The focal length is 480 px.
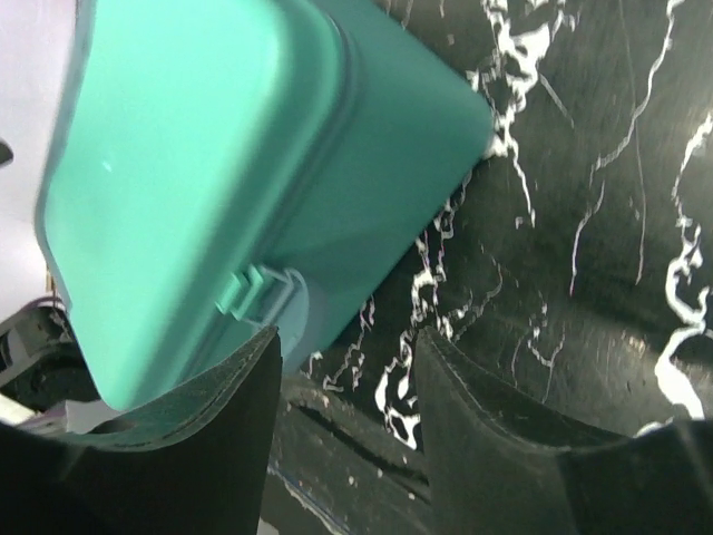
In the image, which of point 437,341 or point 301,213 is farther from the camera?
point 301,213

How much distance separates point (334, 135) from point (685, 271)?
16.1 cm

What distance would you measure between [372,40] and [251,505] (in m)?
0.177

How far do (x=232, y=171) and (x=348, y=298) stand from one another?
0.142 m

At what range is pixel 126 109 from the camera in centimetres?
20.1

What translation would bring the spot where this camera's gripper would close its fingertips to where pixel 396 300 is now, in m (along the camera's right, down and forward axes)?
(0.028, 0.000, 0.159)

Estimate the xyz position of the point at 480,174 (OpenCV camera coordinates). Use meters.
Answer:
(0.068, -0.051, 0.266)

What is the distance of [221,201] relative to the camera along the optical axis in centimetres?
16.9

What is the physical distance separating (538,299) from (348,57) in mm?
157

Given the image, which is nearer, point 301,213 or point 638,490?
point 638,490

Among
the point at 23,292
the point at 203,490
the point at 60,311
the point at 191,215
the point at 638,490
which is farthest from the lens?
the point at 23,292

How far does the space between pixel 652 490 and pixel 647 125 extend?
0.722 ft

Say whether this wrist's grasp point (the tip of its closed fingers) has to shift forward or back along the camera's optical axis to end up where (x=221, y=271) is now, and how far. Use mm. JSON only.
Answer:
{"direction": "forward", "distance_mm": 36}

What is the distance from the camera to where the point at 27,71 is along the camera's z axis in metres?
0.605

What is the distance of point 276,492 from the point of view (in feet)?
1.306

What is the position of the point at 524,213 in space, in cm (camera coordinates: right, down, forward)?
(8.7, -2.8, 25.1)

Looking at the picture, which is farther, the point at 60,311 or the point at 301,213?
the point at 60,311

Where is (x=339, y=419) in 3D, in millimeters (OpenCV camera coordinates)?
(-13, 112, 354)

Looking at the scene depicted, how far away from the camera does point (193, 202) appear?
0.173 m

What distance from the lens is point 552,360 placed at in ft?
0.808

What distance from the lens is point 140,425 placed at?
73 mm

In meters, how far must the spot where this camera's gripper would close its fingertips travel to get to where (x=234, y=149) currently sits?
0.071

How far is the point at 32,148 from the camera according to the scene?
0.635m

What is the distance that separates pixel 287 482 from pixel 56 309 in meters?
0.270

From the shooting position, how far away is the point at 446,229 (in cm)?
28.2

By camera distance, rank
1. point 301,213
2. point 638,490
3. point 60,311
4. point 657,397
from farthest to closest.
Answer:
point 60,311 > point 657,397 > point 301,213 > point 638,490

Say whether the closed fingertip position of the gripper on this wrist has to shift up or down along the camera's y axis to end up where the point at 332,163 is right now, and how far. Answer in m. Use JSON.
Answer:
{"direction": "up", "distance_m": 0.060}
